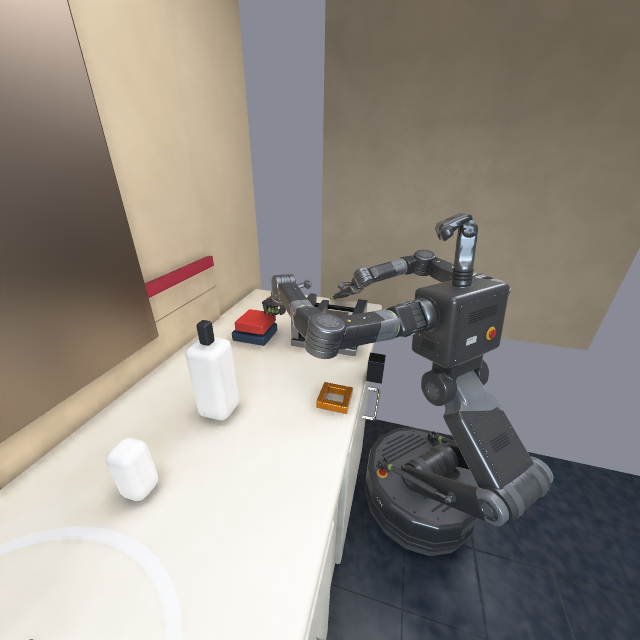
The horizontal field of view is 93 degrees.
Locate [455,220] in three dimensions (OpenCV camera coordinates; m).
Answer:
(0.412, -0.302, 0.914)

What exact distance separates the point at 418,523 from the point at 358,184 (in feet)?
8.346

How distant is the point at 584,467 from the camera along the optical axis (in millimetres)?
1716

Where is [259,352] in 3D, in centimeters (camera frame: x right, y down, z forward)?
(-22.2, 11.9, 110.2)

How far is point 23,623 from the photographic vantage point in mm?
451

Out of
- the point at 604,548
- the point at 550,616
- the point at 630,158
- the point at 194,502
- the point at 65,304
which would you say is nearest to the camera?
the point at 194,502

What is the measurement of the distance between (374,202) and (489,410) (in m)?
2.188

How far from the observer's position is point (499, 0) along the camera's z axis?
1.993 metres

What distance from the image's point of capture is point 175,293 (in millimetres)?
1050

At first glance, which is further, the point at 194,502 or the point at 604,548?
the point at 604,548

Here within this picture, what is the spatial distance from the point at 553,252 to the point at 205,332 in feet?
9.710

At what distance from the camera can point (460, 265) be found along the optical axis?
3.215 feet

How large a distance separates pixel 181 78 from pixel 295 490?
1248 mm

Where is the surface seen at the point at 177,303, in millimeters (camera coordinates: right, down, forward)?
(-505, -58, 1066)

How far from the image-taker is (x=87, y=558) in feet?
1.724

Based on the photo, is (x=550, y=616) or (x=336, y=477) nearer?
(x=336, y=477)

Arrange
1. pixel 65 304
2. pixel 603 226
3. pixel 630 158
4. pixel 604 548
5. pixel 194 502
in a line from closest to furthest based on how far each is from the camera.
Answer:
1. pixel 194 502
2. pixel 65 304
3. pixel 604 548
4. pixel 630 158
5. pixel 603 226

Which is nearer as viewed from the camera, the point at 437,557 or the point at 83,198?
the point at 83,198

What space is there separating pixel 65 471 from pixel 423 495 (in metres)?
1.201

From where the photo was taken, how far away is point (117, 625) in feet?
1.478

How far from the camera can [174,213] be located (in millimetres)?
1011

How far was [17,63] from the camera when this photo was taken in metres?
0.555

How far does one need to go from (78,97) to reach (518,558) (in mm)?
2173
